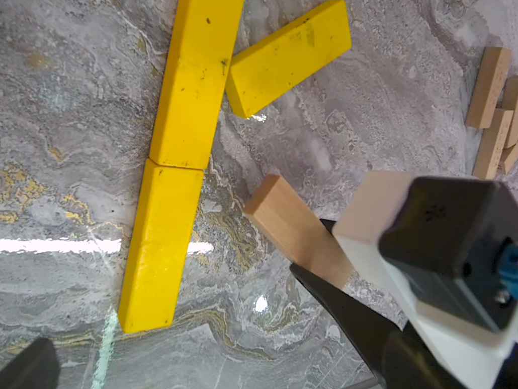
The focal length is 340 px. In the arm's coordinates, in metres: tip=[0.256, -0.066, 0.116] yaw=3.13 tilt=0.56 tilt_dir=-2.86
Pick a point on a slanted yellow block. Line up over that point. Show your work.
Slanted yellow block: pixel (291, 55)
Going straight down, the gripper lands at: (119, 203)
Offset right in the picture: about 0.103 m
Offset up in the picture: about 0.070 m
Picture right, in the arm's axes = (cos(yaw), sin(yaw)) = (cos(3.13), sin(3.13)) = (-1.000, 0.012)
Picture up, in the arm's axes = (-sin(yaw), cos(yaw)) = (-0.012, -1.000)
Move = offset right * picture right + offset up * picture up = 0.103 * (-1.000, 0.012) + 0.070 * (-0.012, -1.000) = (-0.104, -0.069) m
Goal = tip + move = (0.256, -0.066) + (-0.104, -0.069) = (0.152, -0.135) m
Length of the move = sqrt((-0.104)^2 + (-0.069)^2) = 0.125 m
Already lined up (within 0.02 m)? 0.125 >= 0.02, so no
